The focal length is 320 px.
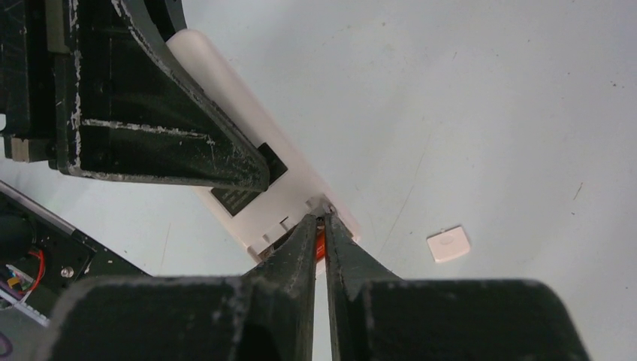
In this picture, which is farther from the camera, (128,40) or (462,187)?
(462,187)

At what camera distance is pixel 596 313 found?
0.410 meters

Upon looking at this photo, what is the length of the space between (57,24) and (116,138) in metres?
0.047

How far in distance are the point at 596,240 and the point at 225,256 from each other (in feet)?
1.589

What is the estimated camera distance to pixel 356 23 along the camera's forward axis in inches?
17.27

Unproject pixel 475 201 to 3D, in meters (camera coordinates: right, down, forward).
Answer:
(0.202, 0.026, 0.422)

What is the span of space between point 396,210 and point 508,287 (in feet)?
1.313

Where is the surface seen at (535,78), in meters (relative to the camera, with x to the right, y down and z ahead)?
(0.287, -0.138, 0.427)

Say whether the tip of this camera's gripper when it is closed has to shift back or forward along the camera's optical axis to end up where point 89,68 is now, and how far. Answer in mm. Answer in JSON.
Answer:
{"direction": "back", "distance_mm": 21}

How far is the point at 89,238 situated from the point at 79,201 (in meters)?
0.053

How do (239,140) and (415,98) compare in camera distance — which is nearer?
(239,140)

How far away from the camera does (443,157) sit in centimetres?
42.6

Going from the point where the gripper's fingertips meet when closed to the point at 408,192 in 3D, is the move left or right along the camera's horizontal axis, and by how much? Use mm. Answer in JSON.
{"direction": "right", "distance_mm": 115}

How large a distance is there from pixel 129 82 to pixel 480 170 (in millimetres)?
410

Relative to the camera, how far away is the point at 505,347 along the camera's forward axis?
0.030m

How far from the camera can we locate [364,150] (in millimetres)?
430

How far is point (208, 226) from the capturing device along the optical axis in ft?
1.420

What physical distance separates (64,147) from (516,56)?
498 millimetres

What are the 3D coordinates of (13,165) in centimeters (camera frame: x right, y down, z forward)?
(-42.7, -2.2, 44.4)

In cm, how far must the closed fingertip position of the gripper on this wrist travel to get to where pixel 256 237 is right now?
3.4

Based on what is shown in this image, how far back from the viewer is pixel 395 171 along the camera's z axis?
42.8 centimetres

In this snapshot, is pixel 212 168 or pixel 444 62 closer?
pixel 212 168

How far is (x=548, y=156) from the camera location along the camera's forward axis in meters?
0.421

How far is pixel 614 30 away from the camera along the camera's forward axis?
426 millimetres

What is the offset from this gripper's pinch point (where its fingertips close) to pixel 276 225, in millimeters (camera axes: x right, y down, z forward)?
(-21, 4, 7)
